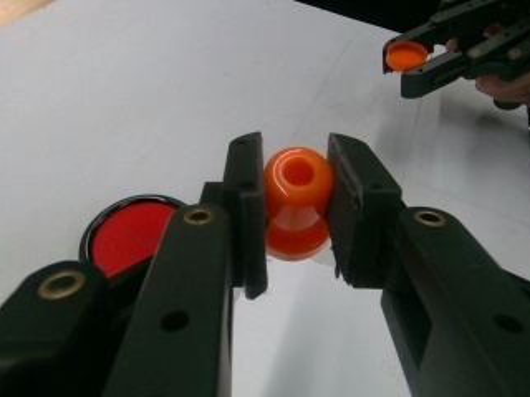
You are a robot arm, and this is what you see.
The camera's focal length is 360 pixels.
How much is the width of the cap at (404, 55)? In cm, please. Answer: 2.7 cm
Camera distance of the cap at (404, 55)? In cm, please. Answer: 24.9 cm
